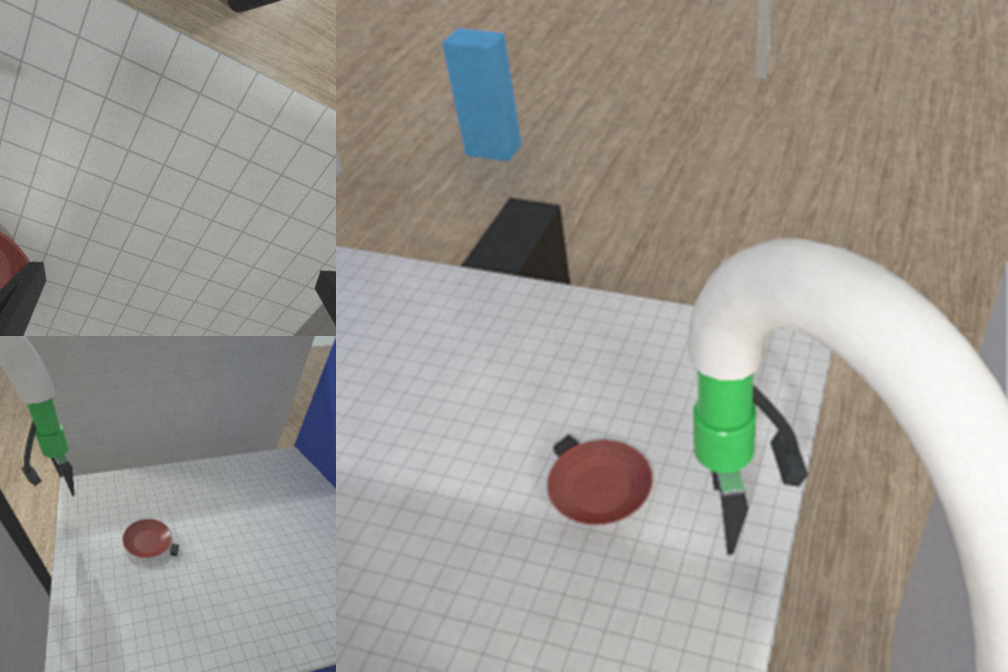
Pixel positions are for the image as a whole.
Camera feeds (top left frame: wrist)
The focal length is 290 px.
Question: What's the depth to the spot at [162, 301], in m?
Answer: About 0.320 m.

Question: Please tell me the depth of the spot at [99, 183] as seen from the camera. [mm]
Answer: Roughly 258 mm.

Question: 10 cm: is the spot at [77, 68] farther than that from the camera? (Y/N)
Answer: Y

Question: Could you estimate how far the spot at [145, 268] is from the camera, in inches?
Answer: Its depth is about 11.8 in.

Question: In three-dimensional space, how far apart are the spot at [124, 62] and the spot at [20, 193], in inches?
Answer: The distance is about 5.8 in.

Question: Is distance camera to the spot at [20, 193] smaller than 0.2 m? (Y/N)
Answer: N

